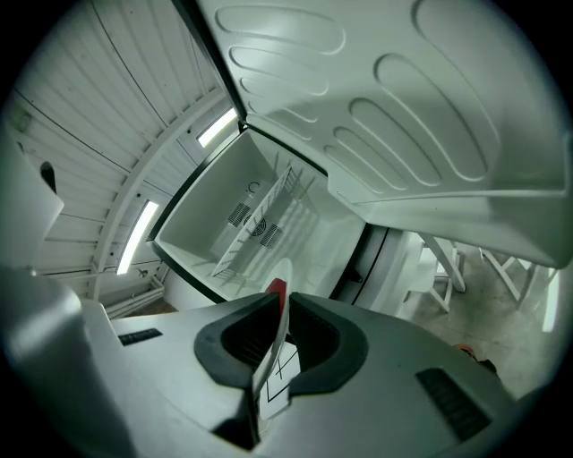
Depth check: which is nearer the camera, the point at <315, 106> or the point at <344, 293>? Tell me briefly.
Closer: the point at <315, 106>
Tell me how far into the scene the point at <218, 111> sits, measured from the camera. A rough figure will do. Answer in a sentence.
It's about 1717 mm away.
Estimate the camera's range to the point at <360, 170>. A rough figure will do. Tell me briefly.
Around 219 mm.
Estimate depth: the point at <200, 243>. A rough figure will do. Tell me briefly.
About 410 mm from the camera.
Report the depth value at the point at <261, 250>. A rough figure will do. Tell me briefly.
485 mm.
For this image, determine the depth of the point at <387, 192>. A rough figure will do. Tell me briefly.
About 215 mm from the camera.
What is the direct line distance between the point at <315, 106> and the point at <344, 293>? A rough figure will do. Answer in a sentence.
I get 393 mm.
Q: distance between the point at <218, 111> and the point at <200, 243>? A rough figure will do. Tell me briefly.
Looks like 2526 mm.
